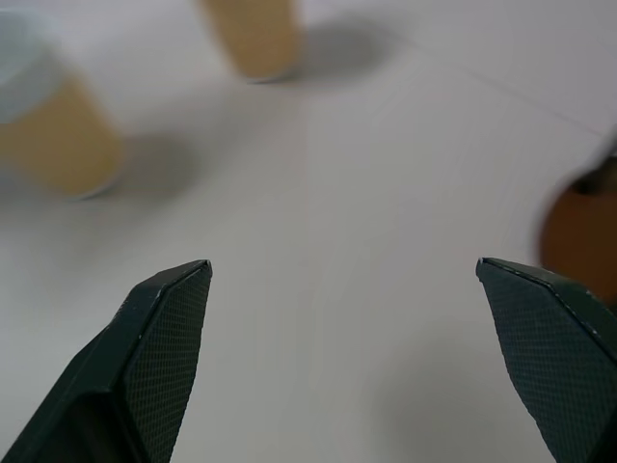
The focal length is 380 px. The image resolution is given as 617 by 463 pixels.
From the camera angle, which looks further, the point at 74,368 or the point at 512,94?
the point at 512,94

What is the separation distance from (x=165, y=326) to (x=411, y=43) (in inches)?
10.99

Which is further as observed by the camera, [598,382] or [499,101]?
[499,101]

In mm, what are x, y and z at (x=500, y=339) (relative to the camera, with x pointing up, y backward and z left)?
(-26, -92, -47)

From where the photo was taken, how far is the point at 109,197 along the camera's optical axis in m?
0.253

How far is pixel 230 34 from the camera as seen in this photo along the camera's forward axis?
9.89 inches

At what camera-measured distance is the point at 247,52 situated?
0.264 meters

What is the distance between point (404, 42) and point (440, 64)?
0.035m

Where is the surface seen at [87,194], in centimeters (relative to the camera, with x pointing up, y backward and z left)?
(2.5, -25.1, 14.2)

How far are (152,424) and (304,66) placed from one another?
0.270m

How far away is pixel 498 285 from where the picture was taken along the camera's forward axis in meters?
0.092

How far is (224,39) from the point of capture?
0.257 metres

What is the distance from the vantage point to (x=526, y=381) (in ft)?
0.263

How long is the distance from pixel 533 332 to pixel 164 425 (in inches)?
2.89

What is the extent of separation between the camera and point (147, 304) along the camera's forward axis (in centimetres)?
7.0

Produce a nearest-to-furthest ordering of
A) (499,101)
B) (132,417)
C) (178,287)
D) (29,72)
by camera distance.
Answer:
(132,417) < (178,287) < (29,72) < (499,101)

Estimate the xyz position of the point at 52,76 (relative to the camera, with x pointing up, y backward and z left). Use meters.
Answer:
(0.081, -0.198, 0.131)

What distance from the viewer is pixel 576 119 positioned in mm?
221

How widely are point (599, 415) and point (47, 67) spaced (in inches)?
9.89

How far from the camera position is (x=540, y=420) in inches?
2.97

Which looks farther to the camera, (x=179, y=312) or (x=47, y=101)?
(x=47, y=101)

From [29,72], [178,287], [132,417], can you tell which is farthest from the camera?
[29,72]
